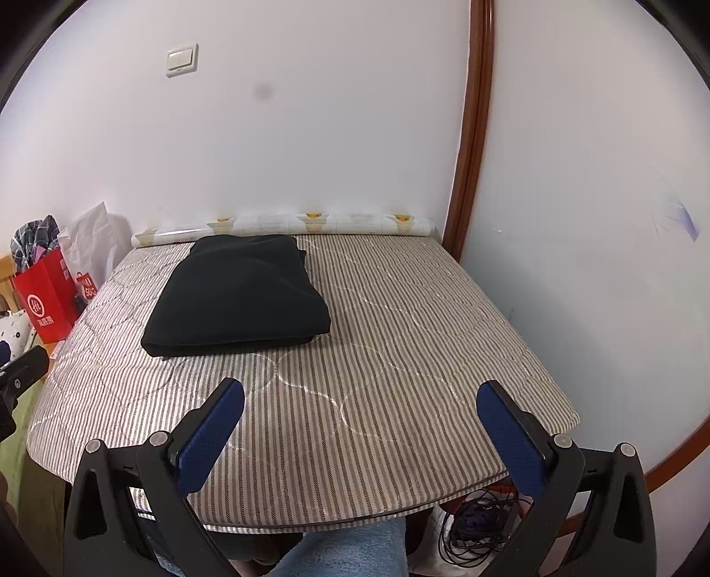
Depth to the rolled patterned sheet near x=289, y=224, please. (in inches) Digits only. 28.2
